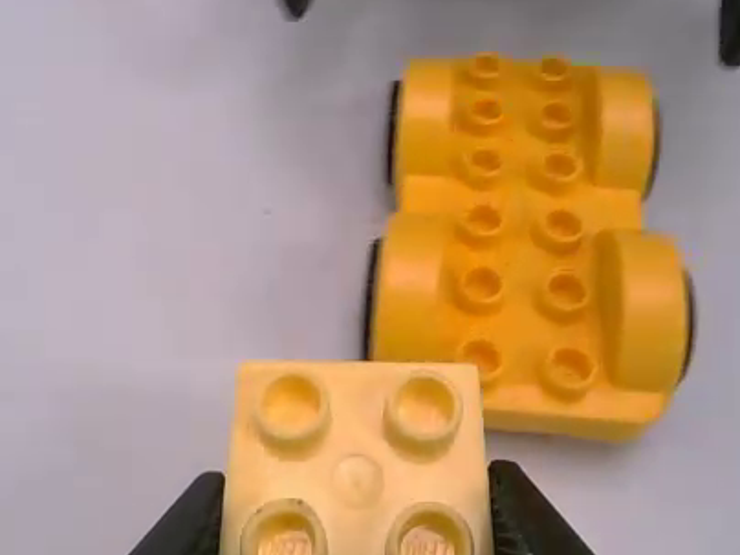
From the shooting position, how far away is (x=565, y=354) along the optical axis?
13.1 centimetres

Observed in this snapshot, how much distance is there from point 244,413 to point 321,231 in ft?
0.297

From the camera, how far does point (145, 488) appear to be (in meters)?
0.143

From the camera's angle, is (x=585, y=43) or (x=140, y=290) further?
(x=585, y=43)

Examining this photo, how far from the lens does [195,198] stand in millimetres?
184

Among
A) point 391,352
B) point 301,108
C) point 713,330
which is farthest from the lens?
point 301,108

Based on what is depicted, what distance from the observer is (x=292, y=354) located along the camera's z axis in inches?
6.25

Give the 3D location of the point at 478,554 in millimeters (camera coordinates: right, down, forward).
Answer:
(12, 31, 82)

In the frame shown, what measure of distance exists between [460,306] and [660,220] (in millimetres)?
70

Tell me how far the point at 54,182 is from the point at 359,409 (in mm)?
134

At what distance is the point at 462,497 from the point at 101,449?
0.298ft

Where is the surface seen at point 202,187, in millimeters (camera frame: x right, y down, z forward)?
(-44, -24, 186)

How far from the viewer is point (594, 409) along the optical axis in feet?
0.422

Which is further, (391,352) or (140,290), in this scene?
(140,290)

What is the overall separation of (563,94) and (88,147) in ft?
0.416

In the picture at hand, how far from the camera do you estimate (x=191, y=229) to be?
0.178 metres

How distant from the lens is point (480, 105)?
0.550 feet

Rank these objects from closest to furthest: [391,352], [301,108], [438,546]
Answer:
[438,546], [391,352], [301,108]

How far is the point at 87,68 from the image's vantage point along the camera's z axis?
0.701 feet

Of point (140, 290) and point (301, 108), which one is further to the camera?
point (301, 108)

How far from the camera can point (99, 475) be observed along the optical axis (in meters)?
0.144

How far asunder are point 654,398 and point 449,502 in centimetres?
6.1

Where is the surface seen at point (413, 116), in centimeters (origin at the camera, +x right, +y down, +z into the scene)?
(0.9, -3.6, 15.7)
